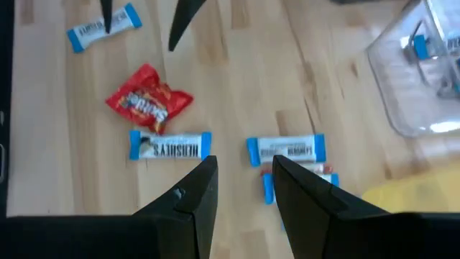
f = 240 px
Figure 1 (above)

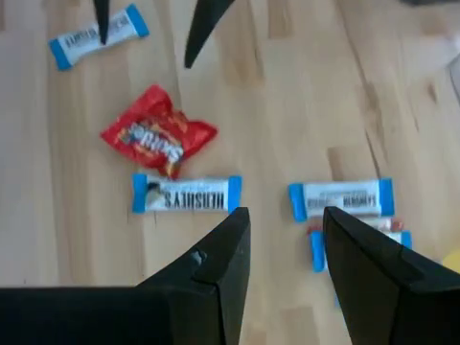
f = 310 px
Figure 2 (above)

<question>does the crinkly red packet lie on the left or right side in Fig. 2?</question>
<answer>left</answer>
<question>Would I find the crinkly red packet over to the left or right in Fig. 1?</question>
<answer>left</answer>
